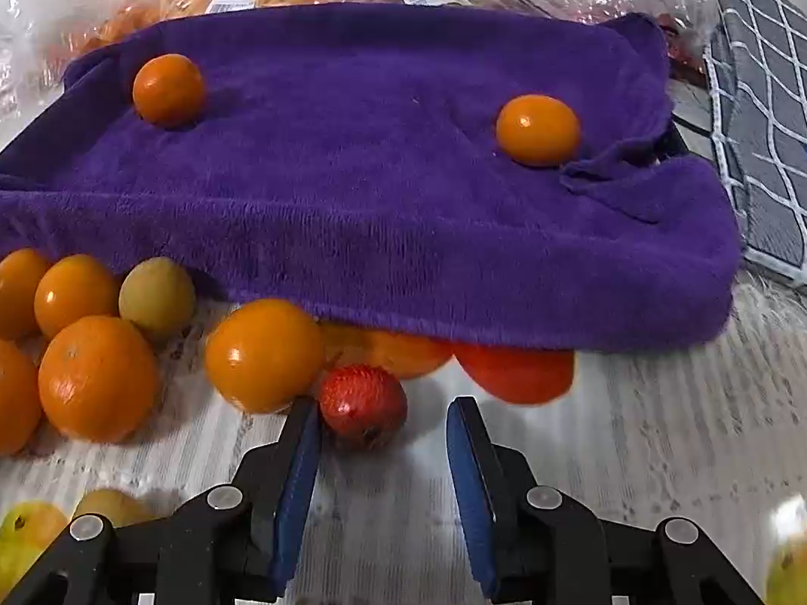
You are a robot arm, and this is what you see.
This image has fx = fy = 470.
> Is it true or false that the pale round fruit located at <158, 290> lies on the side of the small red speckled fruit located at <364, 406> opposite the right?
true
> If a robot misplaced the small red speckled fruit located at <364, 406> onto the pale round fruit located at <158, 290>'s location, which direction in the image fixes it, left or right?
right
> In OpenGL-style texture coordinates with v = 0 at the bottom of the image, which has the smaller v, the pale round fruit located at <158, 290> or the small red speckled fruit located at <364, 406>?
the small red speckled fruit
